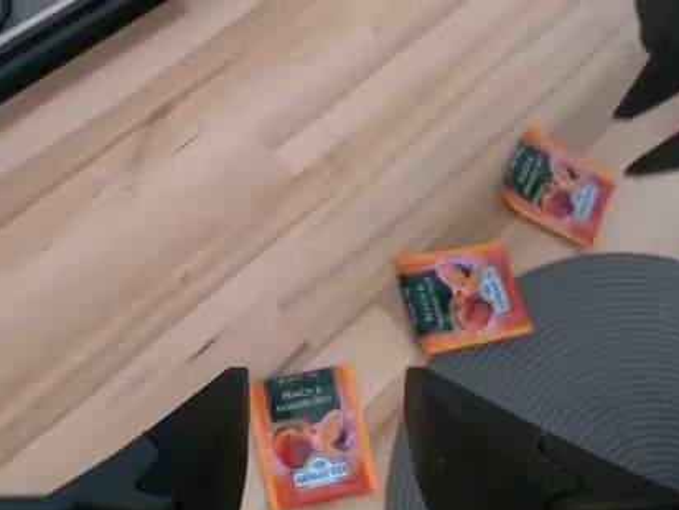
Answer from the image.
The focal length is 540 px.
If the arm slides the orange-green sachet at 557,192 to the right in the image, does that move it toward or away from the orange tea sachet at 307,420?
away from

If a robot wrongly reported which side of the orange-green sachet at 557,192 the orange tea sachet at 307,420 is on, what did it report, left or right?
right

